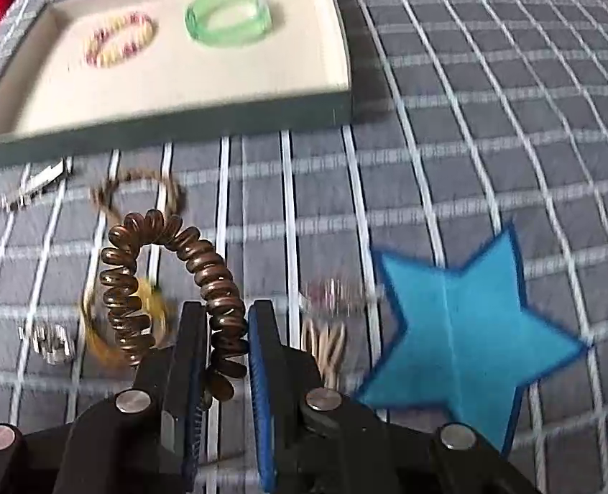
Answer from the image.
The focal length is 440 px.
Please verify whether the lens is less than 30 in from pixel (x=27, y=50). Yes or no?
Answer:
yes
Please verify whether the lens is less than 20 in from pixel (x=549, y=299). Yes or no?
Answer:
yes
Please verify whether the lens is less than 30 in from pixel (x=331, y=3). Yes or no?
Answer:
yes
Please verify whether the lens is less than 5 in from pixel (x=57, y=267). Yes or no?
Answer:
no
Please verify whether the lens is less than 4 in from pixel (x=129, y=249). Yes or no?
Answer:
no
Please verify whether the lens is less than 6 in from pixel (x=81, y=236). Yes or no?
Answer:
no
